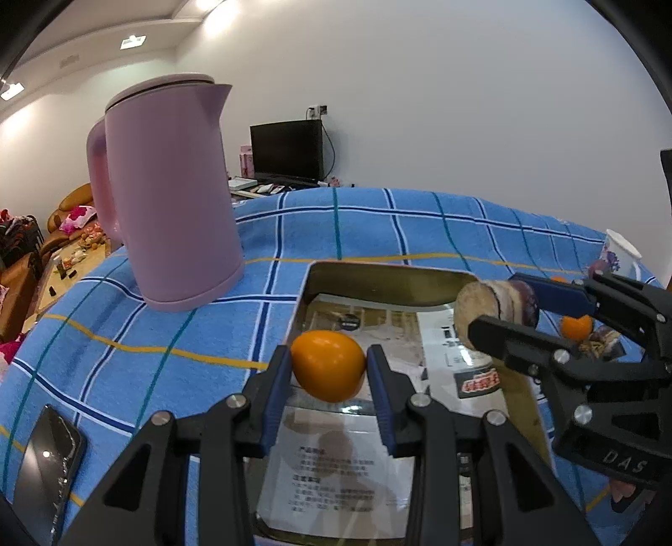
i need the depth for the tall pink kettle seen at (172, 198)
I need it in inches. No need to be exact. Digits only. 7
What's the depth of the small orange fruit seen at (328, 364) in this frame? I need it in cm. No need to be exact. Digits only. 11
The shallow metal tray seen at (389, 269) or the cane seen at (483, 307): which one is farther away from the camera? shallow metal tray
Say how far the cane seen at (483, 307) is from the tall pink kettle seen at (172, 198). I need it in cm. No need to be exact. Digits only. 24
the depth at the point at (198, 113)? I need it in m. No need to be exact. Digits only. 0.16
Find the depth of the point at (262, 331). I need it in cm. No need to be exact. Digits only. 21
